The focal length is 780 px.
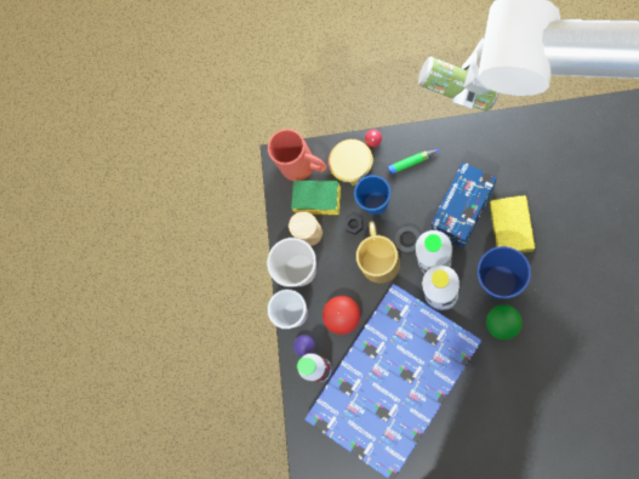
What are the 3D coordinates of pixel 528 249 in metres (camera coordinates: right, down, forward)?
(0.382, 0.018, 1.414)

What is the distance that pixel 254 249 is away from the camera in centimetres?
221.2

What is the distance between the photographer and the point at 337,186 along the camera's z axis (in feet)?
4.90

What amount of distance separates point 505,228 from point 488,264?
0.256 feet

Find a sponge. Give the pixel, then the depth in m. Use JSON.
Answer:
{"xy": [512, 223], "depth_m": 1.427}

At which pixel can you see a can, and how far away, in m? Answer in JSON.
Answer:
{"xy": [451, 83], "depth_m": 1.317}

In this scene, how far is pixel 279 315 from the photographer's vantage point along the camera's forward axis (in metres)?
1.47

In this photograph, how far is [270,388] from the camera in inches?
83.56

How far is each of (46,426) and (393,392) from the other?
1.23 meters

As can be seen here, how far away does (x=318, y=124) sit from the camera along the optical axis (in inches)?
88.92

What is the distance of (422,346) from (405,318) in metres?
0.06

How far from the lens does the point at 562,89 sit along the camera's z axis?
2.16 metres

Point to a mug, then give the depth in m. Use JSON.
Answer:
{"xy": [377, 257], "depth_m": 1.487}

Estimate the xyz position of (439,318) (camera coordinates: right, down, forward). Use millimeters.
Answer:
(216, 142, 1397)

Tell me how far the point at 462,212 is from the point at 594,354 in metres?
0.35

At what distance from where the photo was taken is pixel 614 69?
104.7 centimetres

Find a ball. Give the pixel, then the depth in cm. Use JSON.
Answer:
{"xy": [503, 321], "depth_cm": 136.6}

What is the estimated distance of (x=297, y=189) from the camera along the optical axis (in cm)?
150.4
